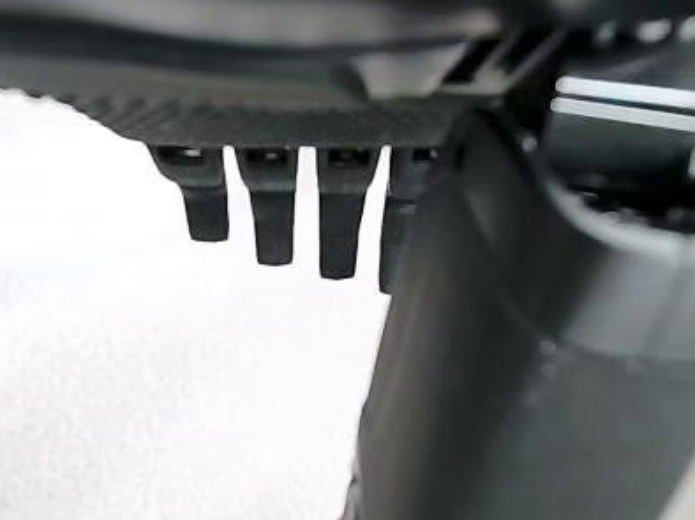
* **point <11, 364> distance from lens:** 52.8 cm.
* **point <87, 475> camera distance:** 56.9 cm.
* **3D dist point <87, 475> to point <651, 318>:** 65.9 cm.
* **point <651, 318> range from camera:** 5.0 cm.
* **closer to camera (point <55, 397> vs point <13, 7>):** Point <13, 7>.
